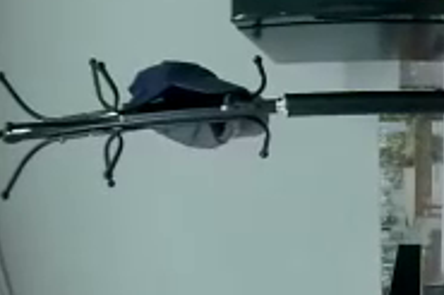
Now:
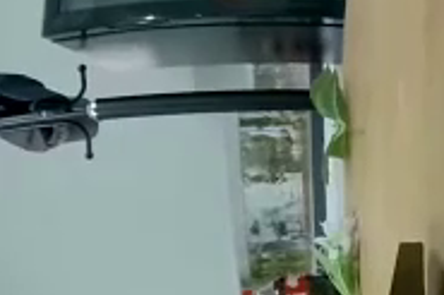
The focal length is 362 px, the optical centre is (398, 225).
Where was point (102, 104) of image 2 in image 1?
[290, 99]
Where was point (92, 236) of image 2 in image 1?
[229, 235]
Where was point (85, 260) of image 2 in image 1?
[219, 258]
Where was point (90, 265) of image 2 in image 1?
[224, 263]
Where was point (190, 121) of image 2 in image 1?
[338, 120]
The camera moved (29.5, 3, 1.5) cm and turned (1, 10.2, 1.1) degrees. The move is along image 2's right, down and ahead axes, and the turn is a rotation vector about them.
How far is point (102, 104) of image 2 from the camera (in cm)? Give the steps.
In image 1: (290, 99)
Lens distortion: too large to triangulate
Estimated depth: about 63.6 cm
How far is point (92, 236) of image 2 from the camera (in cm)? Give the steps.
In image 1: (229, 235)
Lens distortion: too large to triangulate
Estimated depth: about 108.8 cm
